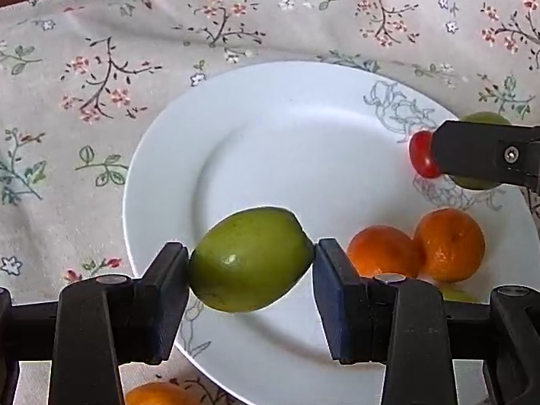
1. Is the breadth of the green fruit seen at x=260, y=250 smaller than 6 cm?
yes
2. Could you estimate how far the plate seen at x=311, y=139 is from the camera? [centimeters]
I'd say 29.8 cm.
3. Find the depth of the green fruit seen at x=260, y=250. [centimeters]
About 14.3 cm from the camera.
